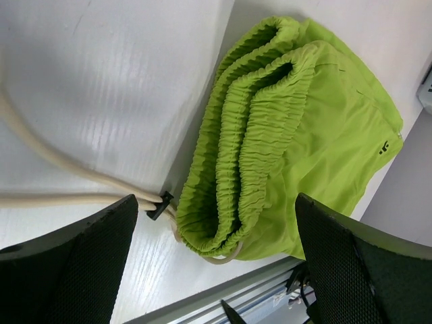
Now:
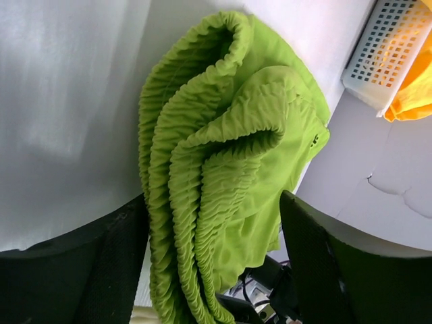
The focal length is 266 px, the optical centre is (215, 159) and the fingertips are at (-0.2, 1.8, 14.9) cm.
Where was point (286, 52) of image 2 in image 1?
[341, 46]
